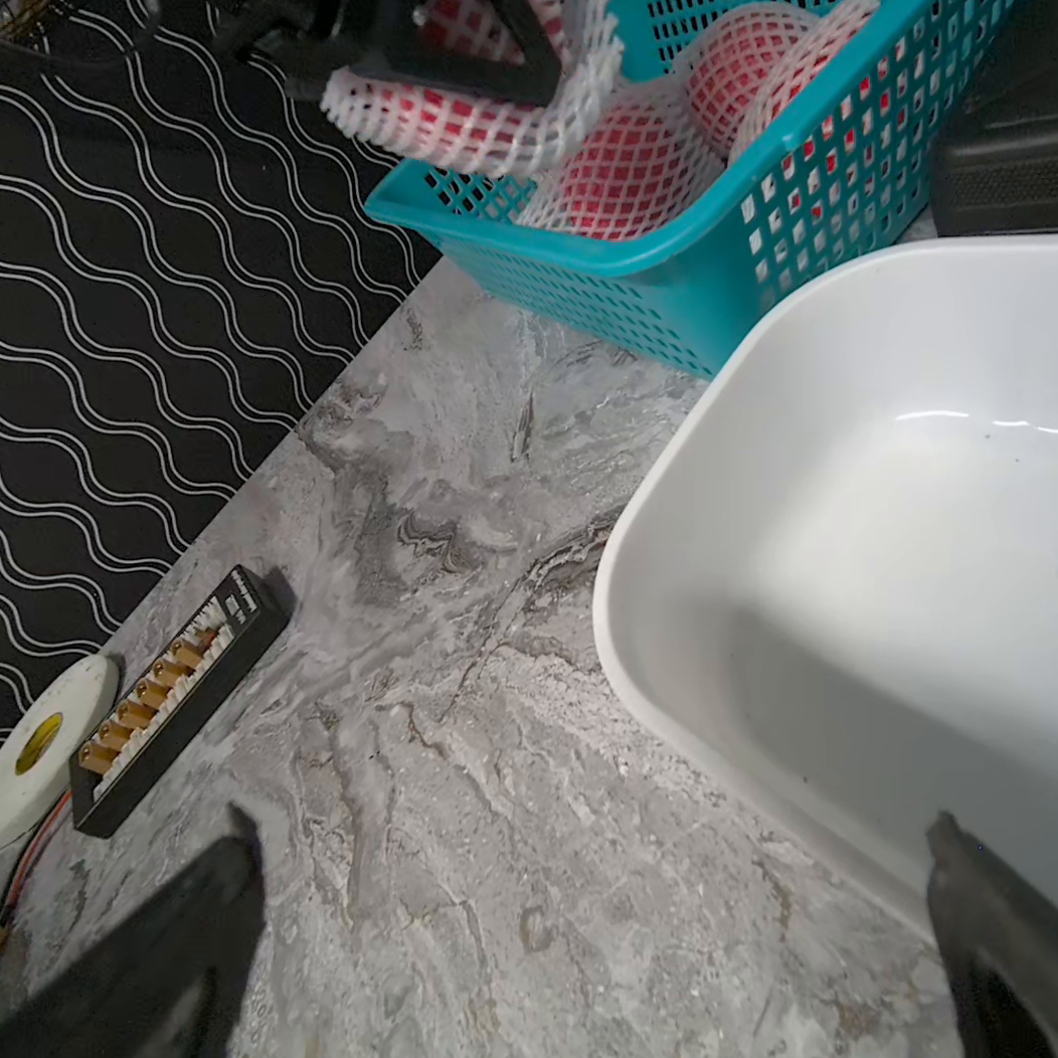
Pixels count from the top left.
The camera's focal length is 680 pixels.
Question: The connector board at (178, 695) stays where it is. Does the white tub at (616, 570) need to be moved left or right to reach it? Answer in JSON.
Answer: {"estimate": "left"}

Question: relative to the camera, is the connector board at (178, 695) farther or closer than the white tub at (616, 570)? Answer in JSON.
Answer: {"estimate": "farther"}

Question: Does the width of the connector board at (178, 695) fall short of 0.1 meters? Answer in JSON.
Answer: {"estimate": true}

